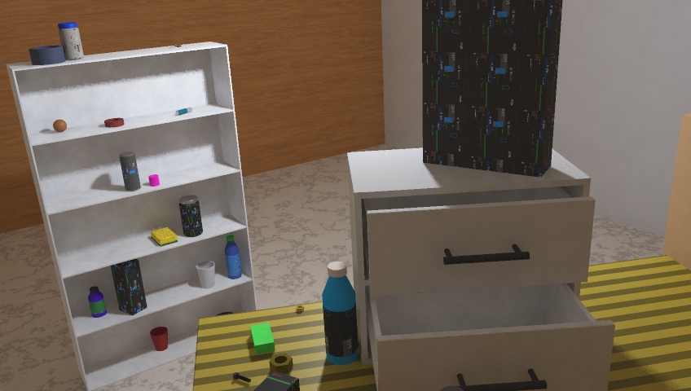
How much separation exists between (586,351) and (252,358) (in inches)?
20.49

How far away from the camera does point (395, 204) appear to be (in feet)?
3.496

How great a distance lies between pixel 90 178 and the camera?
221.5cm

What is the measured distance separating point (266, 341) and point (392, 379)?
28.5cm

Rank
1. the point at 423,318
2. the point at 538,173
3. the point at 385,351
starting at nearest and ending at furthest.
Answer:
the point at 385,351 < the point at 538,173 < the point at 423,318

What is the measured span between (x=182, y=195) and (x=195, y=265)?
1.031 ft

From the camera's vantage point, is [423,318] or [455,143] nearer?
[455,143]

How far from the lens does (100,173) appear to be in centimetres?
222.8

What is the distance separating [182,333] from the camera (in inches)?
101.77

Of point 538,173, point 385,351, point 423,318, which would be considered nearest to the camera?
point 385,351

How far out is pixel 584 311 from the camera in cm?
89.3

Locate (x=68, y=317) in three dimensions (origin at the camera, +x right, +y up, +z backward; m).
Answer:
(-0.987, -0.435, -2.197)

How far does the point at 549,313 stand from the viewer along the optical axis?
1035mm

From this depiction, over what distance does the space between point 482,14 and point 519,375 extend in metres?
0.507

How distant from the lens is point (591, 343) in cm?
82.4

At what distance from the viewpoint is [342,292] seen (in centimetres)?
95.5

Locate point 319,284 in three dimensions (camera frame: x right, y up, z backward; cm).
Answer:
(-12.6, -42.5, -293.7)

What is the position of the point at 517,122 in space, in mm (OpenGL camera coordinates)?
(251, 107, -903)

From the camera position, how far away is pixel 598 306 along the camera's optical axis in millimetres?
1120

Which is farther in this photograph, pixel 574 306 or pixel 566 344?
pixel 574 306

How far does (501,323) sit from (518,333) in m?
0.244

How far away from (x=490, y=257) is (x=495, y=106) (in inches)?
9.09

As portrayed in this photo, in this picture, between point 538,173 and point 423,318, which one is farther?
point 423,318
